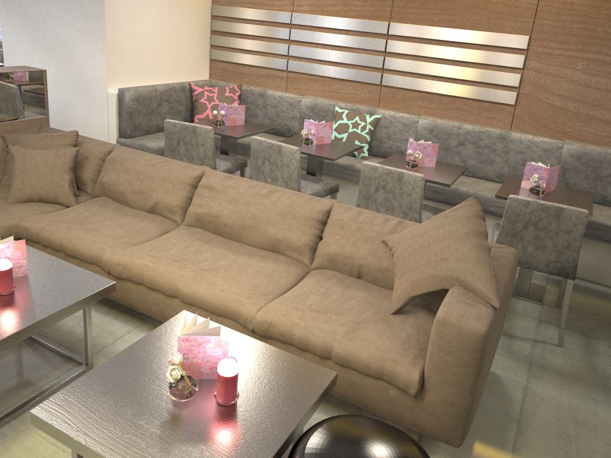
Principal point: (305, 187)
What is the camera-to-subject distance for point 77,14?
161 inches

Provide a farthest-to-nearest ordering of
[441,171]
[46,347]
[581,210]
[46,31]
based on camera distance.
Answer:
[46,31]
[441,171]
[581,210]
[46,347]

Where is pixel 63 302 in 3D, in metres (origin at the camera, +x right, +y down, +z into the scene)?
(-0.92, 0.44, 2.01)

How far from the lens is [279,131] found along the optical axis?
188 inches

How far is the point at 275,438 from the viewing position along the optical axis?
1.47 m

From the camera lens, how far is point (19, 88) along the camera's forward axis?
348 cm

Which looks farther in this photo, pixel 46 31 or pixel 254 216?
pixel 46 31

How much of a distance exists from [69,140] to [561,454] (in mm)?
2960

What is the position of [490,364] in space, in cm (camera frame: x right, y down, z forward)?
(71, 68, 203)

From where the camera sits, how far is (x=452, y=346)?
69.4 inches

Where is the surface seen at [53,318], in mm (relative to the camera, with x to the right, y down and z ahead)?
(-928, 484, 1945)

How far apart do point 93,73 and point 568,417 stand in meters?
3.87

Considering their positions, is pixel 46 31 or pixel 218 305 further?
pixel 46 31

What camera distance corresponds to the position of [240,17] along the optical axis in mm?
4874

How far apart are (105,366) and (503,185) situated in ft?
8.15

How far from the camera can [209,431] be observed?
4.83ft

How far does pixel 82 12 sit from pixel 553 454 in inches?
162

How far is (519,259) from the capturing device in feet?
9.06

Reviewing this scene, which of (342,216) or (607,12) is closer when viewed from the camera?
(342,216)

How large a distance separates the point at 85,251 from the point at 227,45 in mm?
2991

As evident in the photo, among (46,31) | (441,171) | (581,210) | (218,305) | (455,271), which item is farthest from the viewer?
(46,31)

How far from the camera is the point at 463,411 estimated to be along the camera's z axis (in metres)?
1.81

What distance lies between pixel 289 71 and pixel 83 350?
10.2 ft
